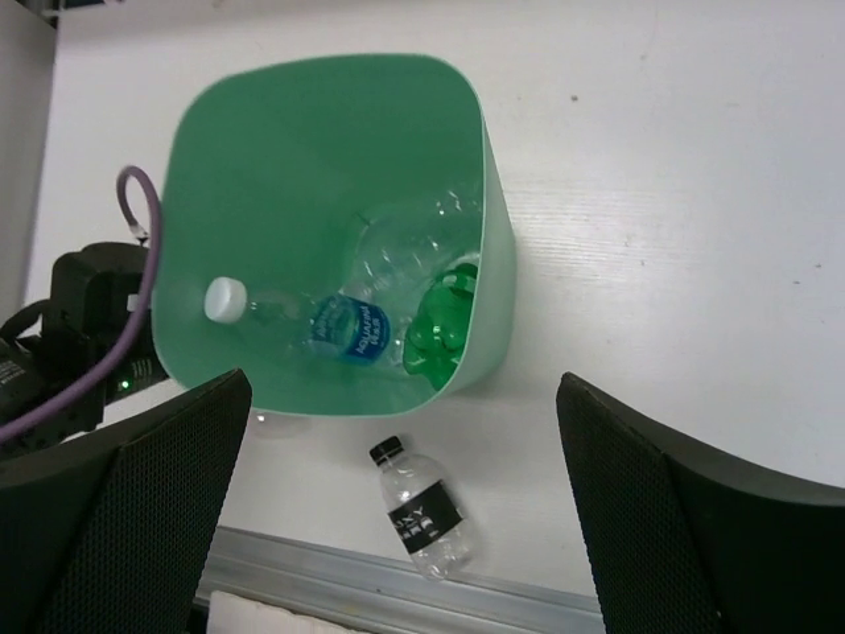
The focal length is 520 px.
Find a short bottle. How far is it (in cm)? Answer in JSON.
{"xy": [436, 534], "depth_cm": 46.2}
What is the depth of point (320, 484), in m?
0.56
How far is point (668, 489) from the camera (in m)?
0.08
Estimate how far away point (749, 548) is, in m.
0.06
